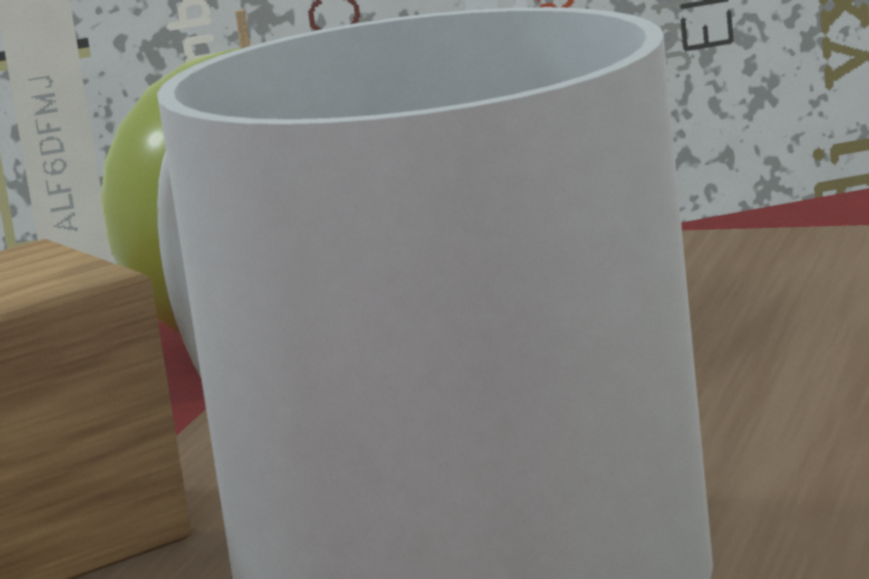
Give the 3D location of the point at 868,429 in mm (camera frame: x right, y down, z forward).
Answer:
(93, 30, 508)

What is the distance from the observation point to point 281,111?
1.517 feet

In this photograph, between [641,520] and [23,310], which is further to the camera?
[23,310]

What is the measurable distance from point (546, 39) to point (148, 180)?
5.79 inches

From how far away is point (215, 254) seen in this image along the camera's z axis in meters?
0.41

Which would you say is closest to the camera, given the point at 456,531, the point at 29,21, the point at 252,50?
the point at 456,531

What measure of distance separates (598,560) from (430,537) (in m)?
0.03

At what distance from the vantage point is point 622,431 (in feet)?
1.35

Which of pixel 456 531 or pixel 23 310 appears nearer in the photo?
pixel 456 531

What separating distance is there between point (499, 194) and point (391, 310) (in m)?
0.03

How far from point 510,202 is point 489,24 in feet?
0.27

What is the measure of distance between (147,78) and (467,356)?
1.705 feet

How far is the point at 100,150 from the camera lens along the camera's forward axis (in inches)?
35.31

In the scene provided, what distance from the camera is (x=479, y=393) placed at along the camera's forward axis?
397mm

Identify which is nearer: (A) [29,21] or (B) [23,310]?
(B) [23,310]

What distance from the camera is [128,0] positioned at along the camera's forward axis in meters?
0.89

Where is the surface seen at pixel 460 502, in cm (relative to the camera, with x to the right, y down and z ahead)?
(0.4, 3.6, 40.2)

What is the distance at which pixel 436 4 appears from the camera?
2.994 ft

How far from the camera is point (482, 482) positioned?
401 mm

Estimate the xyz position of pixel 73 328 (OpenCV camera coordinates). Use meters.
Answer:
(-0.071, 0.008, 0.470)

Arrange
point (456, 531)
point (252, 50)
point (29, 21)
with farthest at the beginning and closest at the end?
point (29, 21)
point (252, 50)
point (456, 531)

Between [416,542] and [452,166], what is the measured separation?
6.6 cm

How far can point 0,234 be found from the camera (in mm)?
896
